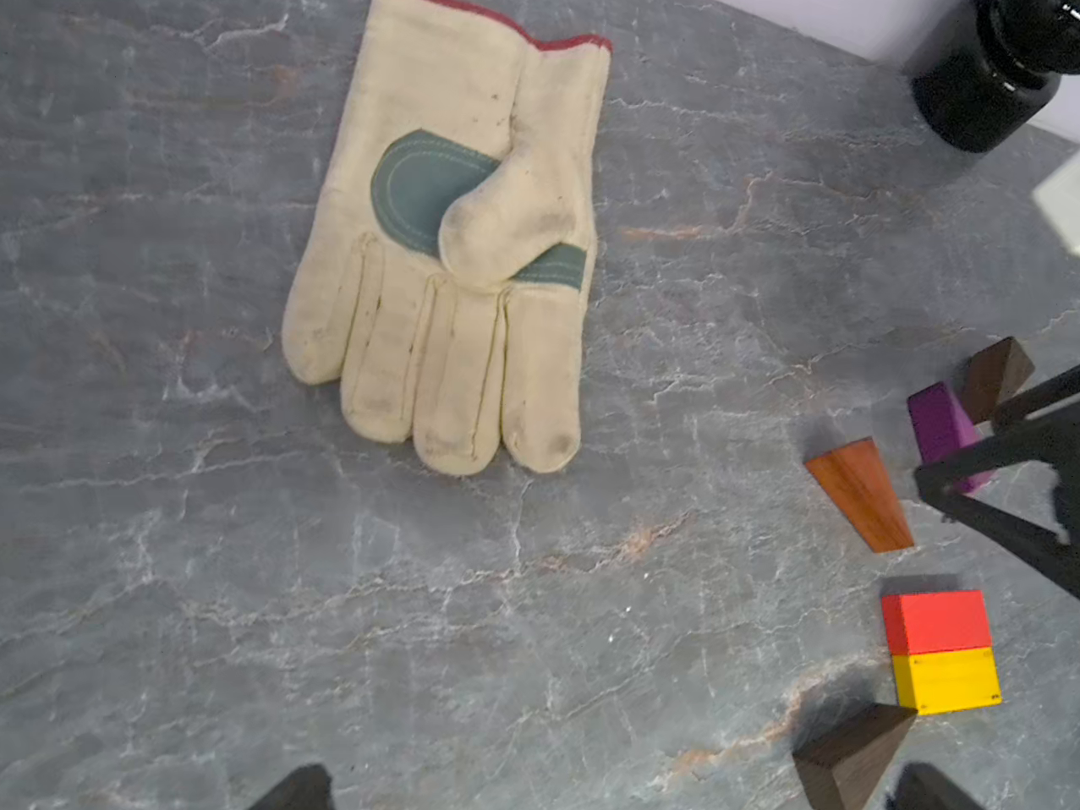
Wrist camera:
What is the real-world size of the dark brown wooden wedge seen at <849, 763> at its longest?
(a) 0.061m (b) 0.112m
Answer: (a) 0.061m
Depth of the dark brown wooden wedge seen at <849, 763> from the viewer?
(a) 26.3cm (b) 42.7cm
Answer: (a) 26.3cm
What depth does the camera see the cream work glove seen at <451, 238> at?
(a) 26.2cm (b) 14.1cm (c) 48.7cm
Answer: (a) 26.2cm
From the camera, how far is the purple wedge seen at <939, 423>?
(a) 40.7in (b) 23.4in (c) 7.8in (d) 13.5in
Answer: (d) 13.5in
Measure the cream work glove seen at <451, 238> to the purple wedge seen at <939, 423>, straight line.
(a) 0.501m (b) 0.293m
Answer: (b) 0.293m
